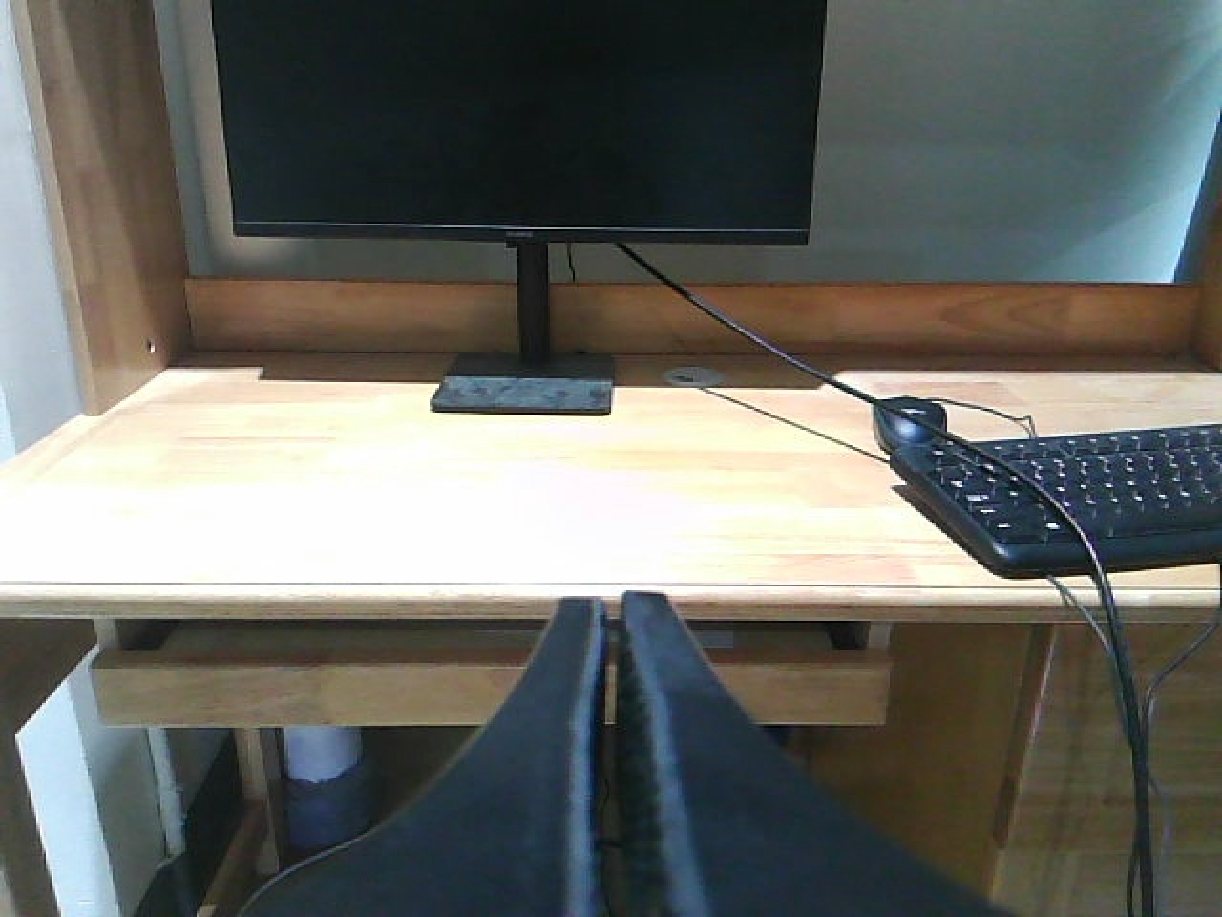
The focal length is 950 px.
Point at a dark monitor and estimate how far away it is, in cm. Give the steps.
Location: (518, 115)
Opposite edges: (231, 205), (812, 205)
Apparent span = 812 - 231 = 581 px
Actual span: about 54.1 cm
Depth = focal length * actual span / apparent span = 950 * 54.1 / 581 = 88.5 cm
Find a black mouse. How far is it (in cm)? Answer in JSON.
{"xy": [915, 423], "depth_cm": 80.6}
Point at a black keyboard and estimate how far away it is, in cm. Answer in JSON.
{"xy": [1089, 497], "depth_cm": 69.6}
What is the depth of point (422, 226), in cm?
89.0
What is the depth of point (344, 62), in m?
0.834
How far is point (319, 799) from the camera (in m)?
1.320
